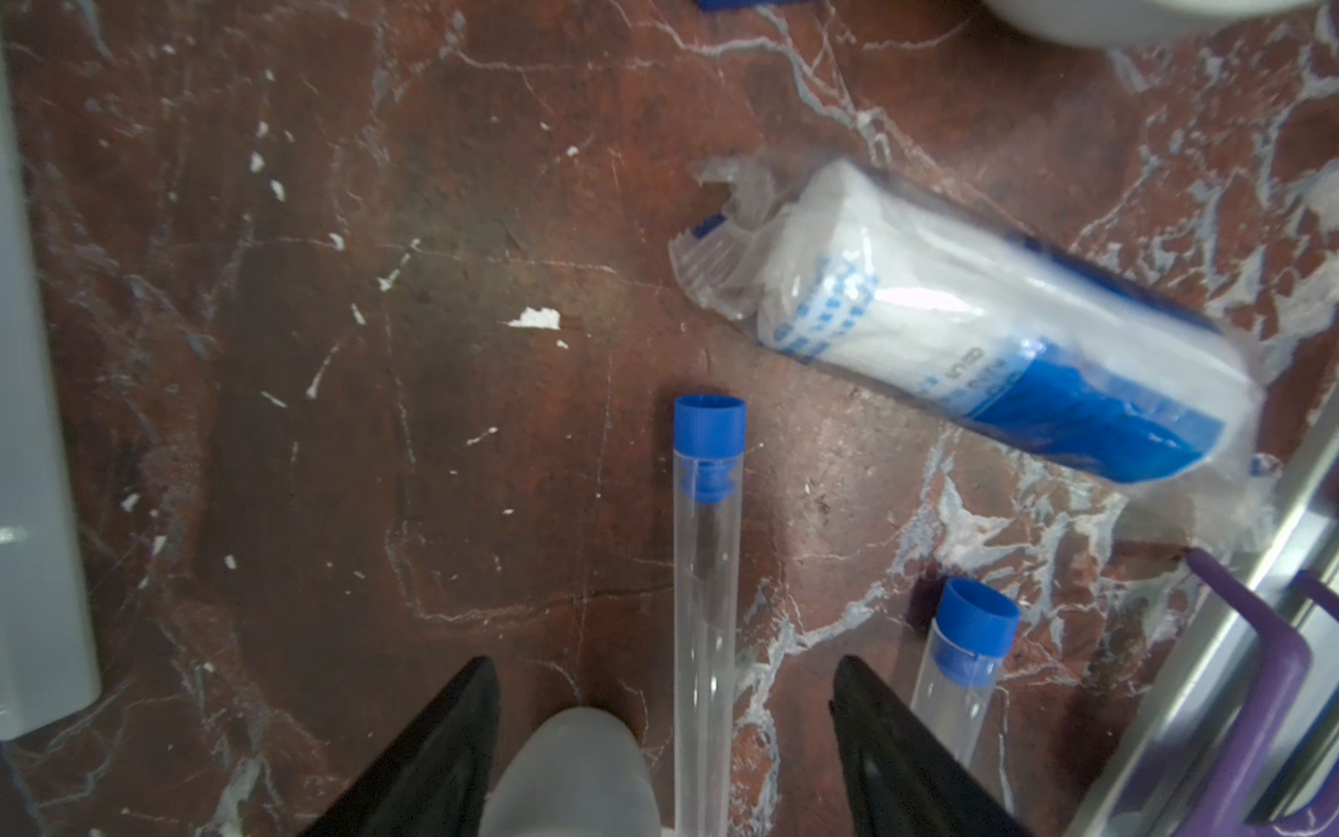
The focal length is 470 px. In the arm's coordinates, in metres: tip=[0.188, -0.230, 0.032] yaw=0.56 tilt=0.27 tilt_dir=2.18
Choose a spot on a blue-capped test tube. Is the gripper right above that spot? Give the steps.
Blue-capped test tube: at (706, 579)
Going straight down, the gripper lands at: (664, 608)
Error right in the image ≈ 0.011 m
Error up in the image ≈ 0.008 m
Image right, in the arm's axes = (cos(yaw), sin(yaw)) = (cos(0.56), sin(0.56)) = (0.847, 0.531)
Image up, in the arm's axes = (-sin(yaw), cos(yaw)) = (-0.531, 0.847)
Move = error right × image right + error up × image up = 0.011 × (0.847, 0.531) + 0.008 × (-0.531, 0.847) = (0.005, 0.013) m
Target = tip + move = (0.188, -0.230) + (0.005, 0.013) = (0.193, -0.217) m
Distance to move = √(0.005² + 0.013²) = 0.014 m
Lined up (within 0.02 m)? 0.014 < 0.02, so yes
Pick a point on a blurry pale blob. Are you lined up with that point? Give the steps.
Blurry pale blob: at (572, 768)
Going straight down, the gripper lands at: (664, 608)
Error right in the image ≈ -0.020 m
Error up in the image ≈ -0.022 m
Image right, in the arm's axes = (cos(yaw), sin(yaw)) = (cos(0.56), sin(0.56)) = (0.847, 0.531)
Image up, in the arm's axes = (-sin(yaw), cos(yaw)) = (-0.531, 0.847)
Move = error right × image right + error up × image up = -0.020 × (0.847, 0.531) + (-0.022) × (-0.531, 0.847) = (-0.005, -0.029) m
Target = tip + move = (0.188, -0.230) + (-0.005, -0.029) = (0.183, -0.259) m
Distance to move = √((-0.005)² + (-0.029)²) = 0.029 m
Lined up (within 0.02 m)? 0.029 ≥ 0.02, so no
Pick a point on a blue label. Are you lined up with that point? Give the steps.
Blue label: at (1102, 416)
Going straight down, the gripper lands at: (664, 608)
Error right in the image ≈ 0.073 m
Error up in the image ≈ 0.052 m
Image right, in the arm's axes = (cos(yaw), sin(yaw)) = (cos(0.56), sin(0.56)) = (0.847, 0.531)
Image up, in the arm's axes = (-sin(yaw), cos(yaw)) = (-0.531, 0.847)
Move = error right × image right + error up × image up = 0.073 × (0.847, 0.531) + 0.052 × (-0.531, 0.847) = (0.034, 0.083) m
Target = tip + move = (0.188, -0.230) + (0.034, 0.083) = (0.222, -0.147) m
Distance to move = √(0.034² + 0.083²) = 0.090 m
Lined up (within 0.02 m)? 0.090 ≥ 0.02, so no
